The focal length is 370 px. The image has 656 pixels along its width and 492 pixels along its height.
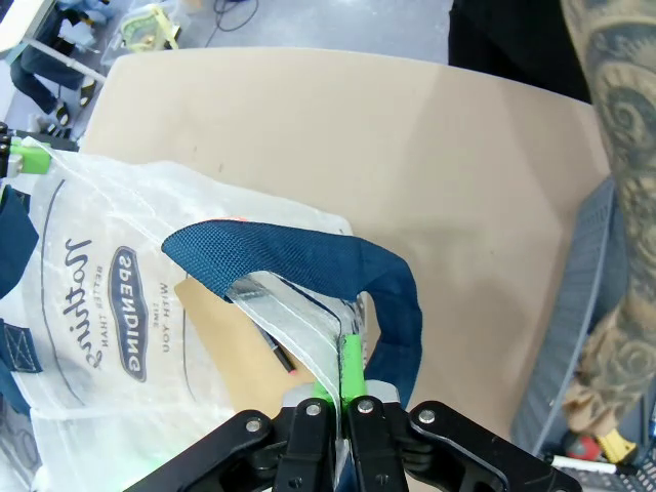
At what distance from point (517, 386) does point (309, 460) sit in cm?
29.6

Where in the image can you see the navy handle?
(308, 256)

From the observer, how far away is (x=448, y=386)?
1.059 feet

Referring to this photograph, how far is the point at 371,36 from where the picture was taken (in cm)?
134.1

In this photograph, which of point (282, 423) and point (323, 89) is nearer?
point (282, 423)

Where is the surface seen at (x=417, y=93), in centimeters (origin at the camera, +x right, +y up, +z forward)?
(9.2, 17.4, 37.5)

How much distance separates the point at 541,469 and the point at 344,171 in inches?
13.91

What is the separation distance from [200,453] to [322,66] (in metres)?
0.435

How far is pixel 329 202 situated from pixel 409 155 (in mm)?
98

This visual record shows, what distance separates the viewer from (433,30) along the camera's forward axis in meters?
1.250

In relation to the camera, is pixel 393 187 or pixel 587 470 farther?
pixel 393 187

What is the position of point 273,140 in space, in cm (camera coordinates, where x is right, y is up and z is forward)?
(-7.1, 13.2, 42.1)

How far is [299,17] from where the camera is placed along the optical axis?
57.99 inches

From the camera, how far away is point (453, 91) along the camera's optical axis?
359 millimetres

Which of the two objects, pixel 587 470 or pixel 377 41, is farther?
pixel 377 41

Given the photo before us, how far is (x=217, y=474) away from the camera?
7.7 centimetres

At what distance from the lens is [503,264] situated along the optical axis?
1.063 ft

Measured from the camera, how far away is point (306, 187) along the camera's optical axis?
400mm
